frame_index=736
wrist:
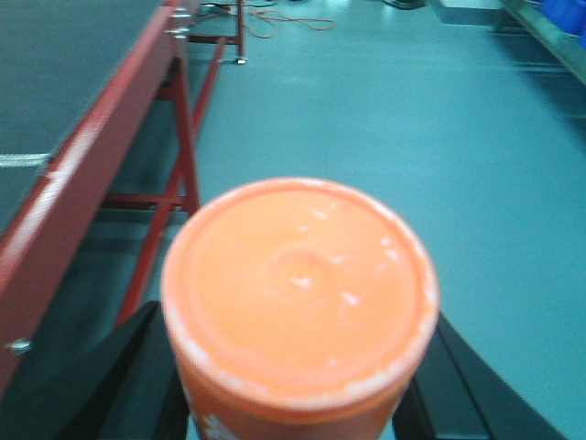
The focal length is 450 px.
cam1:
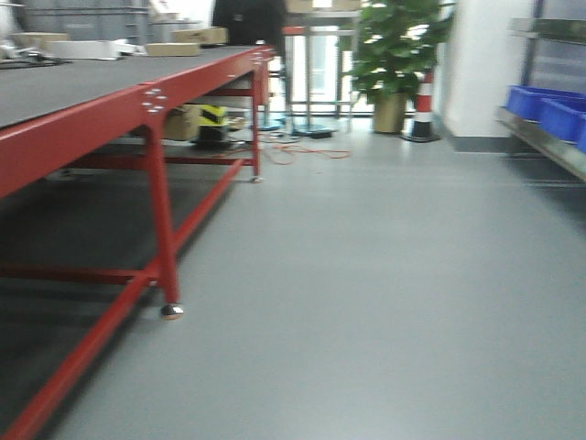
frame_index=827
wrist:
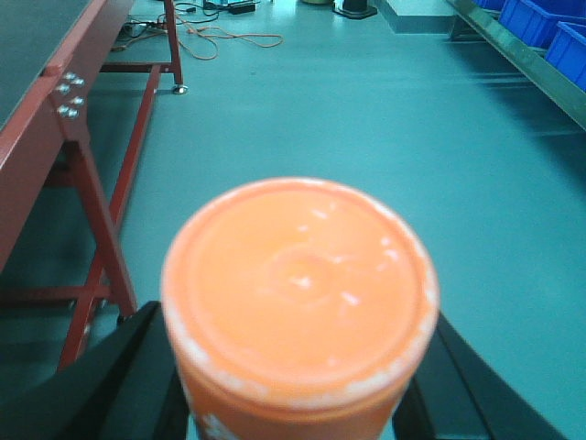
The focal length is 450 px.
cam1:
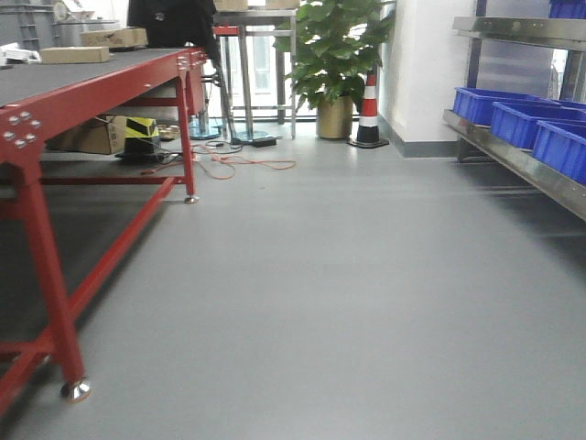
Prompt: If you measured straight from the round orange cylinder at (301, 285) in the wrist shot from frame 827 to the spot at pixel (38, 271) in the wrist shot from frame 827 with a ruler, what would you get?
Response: 150.4 cm

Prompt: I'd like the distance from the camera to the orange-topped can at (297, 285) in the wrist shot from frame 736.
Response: 9.1 cm

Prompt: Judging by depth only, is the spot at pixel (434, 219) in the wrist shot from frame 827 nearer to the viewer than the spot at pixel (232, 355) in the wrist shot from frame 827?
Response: nope

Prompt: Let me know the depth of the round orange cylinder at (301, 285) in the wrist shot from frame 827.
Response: 8.6 cm

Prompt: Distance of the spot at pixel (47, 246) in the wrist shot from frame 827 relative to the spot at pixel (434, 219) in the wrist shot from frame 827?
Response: 131.7 cm

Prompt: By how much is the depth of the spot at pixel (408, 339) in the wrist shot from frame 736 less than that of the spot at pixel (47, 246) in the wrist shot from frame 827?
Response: 137.0 cm

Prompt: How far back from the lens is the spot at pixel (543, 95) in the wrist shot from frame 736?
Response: 236.3 cm

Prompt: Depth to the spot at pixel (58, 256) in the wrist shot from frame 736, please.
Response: 56.9 cm

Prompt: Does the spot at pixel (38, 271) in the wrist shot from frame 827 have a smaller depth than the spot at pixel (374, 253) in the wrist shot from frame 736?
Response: nope

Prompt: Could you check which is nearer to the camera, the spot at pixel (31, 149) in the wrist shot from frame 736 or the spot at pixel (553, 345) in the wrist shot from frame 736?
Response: the spot at pixel (31, 149) in the wrist shot from frame 736

